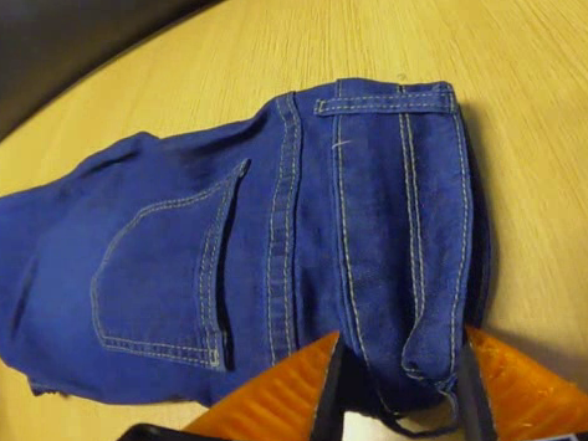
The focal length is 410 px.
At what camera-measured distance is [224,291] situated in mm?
171

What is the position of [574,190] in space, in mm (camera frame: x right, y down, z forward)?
(114, -12, 132)

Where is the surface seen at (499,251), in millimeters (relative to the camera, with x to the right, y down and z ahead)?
(79, 16, 141)

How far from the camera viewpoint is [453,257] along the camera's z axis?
0.424 feet

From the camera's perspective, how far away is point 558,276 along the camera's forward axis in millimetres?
124

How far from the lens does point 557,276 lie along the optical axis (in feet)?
0.41

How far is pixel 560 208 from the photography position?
13.3cm

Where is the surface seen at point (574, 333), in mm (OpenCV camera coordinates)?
(97, 51, 113)

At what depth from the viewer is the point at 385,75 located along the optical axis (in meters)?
0.21

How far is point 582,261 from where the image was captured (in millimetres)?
121

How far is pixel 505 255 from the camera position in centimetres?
13.9

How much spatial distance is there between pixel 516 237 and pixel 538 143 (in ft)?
0.17

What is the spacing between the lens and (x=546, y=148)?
0.477 feet
